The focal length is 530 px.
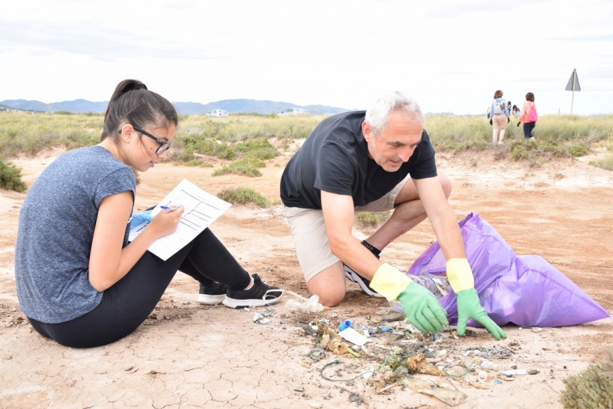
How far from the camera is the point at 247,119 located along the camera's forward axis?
26.3m

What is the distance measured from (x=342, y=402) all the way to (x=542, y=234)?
15.8 feet

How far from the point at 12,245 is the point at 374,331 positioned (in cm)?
360

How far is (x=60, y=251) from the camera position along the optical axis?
2221mm

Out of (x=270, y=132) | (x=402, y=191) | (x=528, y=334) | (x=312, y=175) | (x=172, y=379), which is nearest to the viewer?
(x=172, y=379)

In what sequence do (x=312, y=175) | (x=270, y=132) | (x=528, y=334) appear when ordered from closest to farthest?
1. (x=528, y=334)
2. (x=312, y=175)
3. (x=270, y=132)

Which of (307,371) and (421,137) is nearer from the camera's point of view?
(307,371)

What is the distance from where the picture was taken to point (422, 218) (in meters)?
3.90

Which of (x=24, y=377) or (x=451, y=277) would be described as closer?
(x=24, y=377)

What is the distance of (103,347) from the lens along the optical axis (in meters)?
2.47

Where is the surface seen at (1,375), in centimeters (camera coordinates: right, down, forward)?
(-133, 74, 230)

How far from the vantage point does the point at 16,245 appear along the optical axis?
2.32m

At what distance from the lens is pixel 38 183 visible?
2.24 metres

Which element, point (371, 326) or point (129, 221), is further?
point (371, 326)

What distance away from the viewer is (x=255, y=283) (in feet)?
10.5

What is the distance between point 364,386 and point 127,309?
1119mm

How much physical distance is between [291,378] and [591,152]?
11.2m

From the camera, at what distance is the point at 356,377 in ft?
7.23

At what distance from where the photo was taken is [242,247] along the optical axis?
4.98 metres

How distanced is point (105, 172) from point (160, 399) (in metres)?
0.93

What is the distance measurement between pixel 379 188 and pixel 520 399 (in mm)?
1656

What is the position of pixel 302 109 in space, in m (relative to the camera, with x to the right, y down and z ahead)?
(-0.26, -6.65, 36.91)

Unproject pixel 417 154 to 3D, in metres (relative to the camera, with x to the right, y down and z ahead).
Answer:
(0.65, -0.30, 3.12)
